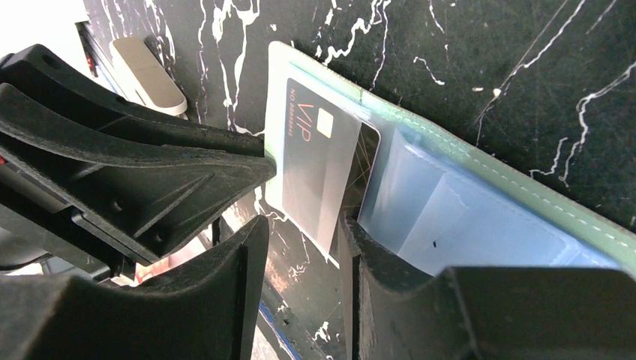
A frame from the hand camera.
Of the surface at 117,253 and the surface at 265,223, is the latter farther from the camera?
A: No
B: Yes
A
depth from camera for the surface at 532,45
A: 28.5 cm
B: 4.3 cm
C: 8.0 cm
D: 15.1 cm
C
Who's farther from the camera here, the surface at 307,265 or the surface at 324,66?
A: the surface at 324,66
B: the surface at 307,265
B
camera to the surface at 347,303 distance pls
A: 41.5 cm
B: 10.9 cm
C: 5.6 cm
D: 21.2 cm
B
